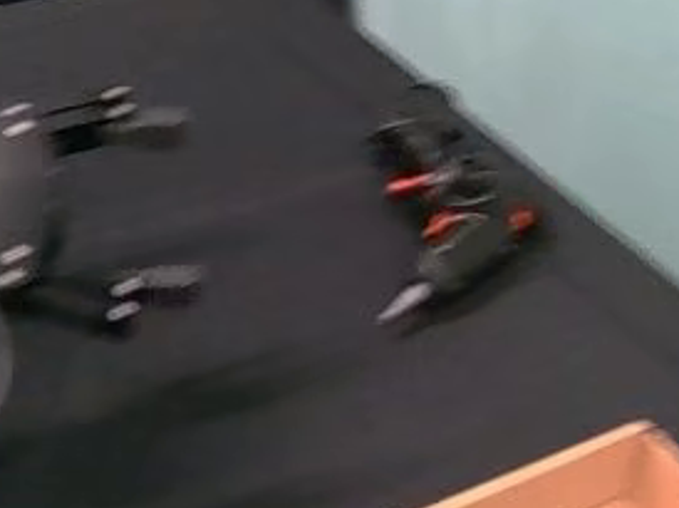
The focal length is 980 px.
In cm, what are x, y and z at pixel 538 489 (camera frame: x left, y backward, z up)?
(-7.4, -37.0, -8.7)

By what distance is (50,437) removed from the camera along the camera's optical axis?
41.3cm

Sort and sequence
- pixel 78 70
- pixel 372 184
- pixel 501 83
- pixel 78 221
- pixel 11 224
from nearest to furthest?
pixel 11 224, pixel 78 221, pixel 372 184, pixel 78 70, pixel 501 83

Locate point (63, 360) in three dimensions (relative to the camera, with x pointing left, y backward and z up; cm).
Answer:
(12.9, -44.8, -5.0)

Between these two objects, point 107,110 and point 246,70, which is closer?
point 107,110

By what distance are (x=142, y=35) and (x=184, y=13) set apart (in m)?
0.047

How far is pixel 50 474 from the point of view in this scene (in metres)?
0.398

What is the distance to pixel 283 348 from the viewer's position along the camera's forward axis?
0.464 metres

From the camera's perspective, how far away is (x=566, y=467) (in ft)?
1.216

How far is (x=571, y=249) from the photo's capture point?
1.748ft

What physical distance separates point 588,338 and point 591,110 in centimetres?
50.7

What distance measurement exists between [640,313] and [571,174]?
1.704 ft

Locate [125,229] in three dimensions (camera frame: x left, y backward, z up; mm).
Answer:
(117, -526, 14)

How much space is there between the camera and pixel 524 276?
514 millimetres

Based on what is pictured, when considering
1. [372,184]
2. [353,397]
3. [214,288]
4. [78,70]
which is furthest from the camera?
[78,70]

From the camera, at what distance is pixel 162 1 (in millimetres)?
740

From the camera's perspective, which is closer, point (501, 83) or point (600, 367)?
point (600, 367)

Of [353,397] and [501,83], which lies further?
[501,83]

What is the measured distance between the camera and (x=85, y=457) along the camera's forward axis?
0.407 meters

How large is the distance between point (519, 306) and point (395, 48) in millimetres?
788

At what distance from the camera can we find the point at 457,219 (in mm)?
503

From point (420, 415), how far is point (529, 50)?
0.642 meters

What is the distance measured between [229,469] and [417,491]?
7.8 centimetres
